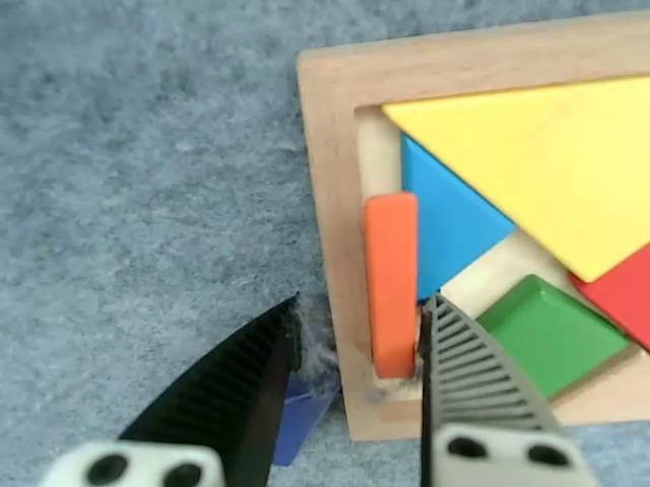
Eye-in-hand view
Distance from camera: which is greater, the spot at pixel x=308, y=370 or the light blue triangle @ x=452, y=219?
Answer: spot at pixel x=308, y=370
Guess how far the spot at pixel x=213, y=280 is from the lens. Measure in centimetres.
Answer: 12.2
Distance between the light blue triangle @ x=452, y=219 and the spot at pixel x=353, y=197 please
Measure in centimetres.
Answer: 2.3
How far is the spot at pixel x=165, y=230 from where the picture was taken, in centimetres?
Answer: 11.3
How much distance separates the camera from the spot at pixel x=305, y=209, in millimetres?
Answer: 111
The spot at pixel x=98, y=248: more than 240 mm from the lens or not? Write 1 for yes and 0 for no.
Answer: 0
